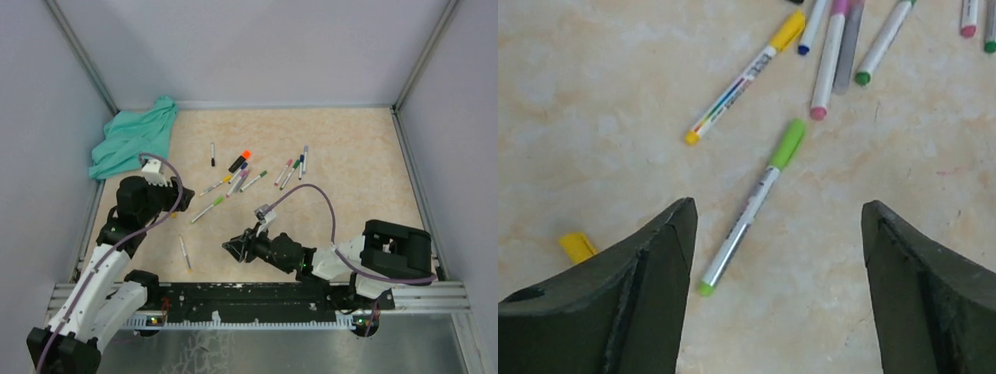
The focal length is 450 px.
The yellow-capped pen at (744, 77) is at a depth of thirty-three centimetres.
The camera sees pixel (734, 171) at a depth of thirty-two centimetres.
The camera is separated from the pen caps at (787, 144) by thirty-two centimetres.
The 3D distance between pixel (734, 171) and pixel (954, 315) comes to twenty-six centimetres.
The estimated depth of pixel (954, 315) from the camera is seven centimetres.
